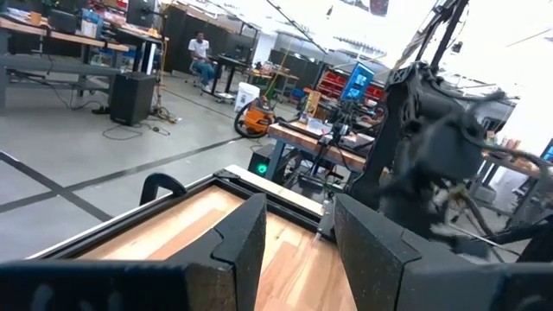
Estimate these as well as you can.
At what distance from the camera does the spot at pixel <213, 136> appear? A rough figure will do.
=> Roughly 12 ft.
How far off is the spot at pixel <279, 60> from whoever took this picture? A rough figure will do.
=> Roughly 16 ft.
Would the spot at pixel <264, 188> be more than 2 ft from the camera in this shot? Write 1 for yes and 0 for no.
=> 1
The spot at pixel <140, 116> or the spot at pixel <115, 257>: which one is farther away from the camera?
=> The spot at pixel <140, 116>.
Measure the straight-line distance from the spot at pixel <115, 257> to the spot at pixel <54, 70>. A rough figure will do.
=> Roughly 10 ft.
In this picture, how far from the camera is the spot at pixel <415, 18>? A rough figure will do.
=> Roughly 14 ft.
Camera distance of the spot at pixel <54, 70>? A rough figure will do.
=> Roughly 9 ft.
